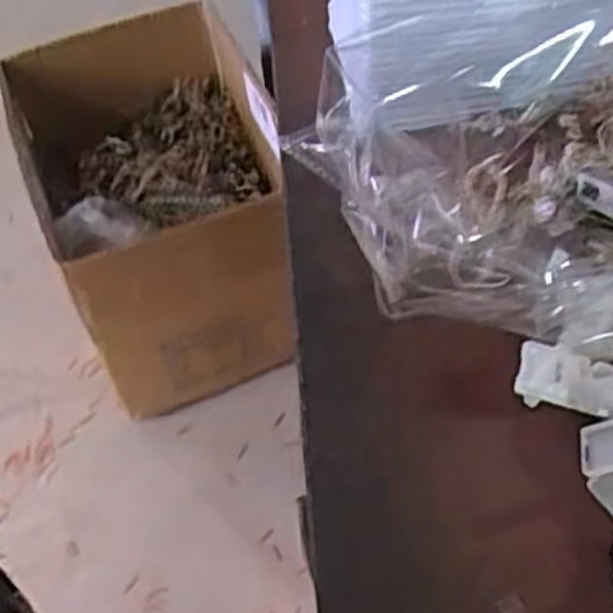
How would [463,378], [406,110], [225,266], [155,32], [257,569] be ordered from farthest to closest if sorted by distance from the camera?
[155,32] > [257,569] > [225,266] > [406,110] > [463,378]

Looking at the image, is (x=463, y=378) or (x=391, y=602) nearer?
(x=391, y=602)

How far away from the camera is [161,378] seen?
1110 mm

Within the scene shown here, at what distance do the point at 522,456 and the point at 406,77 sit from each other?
0.576 ft

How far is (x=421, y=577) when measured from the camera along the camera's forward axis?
1.037 ft

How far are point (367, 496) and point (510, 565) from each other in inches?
2.18

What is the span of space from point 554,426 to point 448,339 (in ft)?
0.176

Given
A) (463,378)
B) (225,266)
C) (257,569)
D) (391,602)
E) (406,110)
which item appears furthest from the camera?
(257,569)

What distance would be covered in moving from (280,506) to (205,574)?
0.366 feet

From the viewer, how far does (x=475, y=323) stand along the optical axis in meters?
0.356

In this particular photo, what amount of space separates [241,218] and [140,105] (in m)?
0.371

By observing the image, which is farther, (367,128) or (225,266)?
(225,266)

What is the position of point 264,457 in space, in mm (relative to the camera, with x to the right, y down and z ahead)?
(-49, 182, 1133)

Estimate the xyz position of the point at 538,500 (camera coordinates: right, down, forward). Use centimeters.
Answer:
(8.3, 7.0, 32.4)

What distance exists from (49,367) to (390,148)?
89.1 cm

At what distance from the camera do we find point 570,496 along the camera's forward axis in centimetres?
32.2

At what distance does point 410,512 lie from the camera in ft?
1.079

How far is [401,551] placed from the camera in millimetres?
322

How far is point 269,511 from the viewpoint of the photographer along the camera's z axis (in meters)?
1.087

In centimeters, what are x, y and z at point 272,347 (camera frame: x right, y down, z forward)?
(-4.3, 5.1, 117.9)

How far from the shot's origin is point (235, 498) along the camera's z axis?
109.5 cm

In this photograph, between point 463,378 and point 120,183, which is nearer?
point 463,378

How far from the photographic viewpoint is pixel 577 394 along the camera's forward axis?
0.327 m
